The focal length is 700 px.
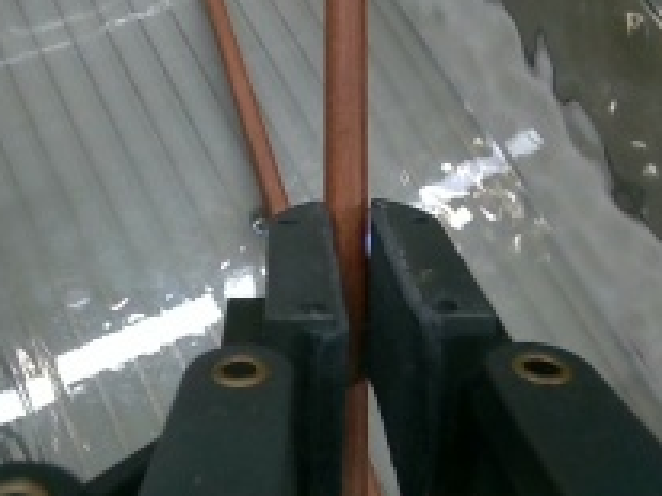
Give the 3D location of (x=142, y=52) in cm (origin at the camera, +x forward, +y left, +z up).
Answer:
(20.2, 5.7, 5.9)

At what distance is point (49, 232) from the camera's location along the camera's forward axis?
0.180 metres

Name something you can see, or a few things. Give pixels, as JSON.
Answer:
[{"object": "held chopstick", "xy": [343, 20]}]

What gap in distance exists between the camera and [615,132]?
0.537ft

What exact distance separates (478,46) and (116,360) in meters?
0.129

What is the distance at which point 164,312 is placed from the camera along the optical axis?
0.586 feet

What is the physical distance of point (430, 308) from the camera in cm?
7.7

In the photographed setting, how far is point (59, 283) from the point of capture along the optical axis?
17.6 centimetres

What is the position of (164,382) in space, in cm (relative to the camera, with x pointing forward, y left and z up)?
(17.3, 4.2, -3.3)

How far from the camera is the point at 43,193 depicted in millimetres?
183

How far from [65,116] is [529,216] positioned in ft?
0.446

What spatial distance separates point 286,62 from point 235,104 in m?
0.022

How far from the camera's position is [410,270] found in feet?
0.278

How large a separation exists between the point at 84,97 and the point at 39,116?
0.54 inches

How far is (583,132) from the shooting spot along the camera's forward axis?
0.566 feet

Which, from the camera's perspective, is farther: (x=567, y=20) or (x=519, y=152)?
(x=519, y=152)

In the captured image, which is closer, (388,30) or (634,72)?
(634,72)

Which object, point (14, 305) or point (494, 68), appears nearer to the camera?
point (14, 305)
